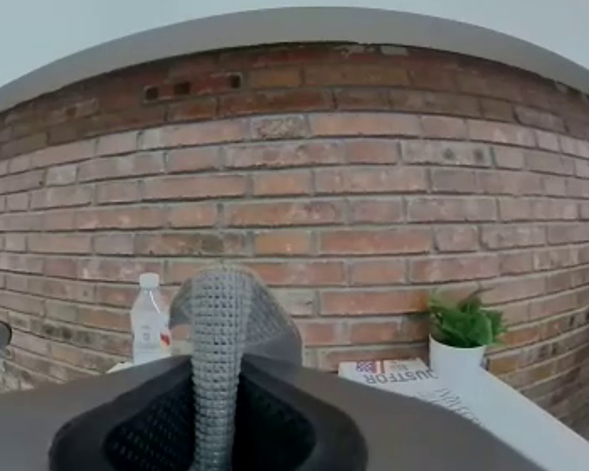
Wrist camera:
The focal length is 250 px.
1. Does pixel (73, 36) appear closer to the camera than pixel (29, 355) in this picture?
yes
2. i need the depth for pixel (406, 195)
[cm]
around 52.1 cm
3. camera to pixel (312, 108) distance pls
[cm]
around 50.6 cm
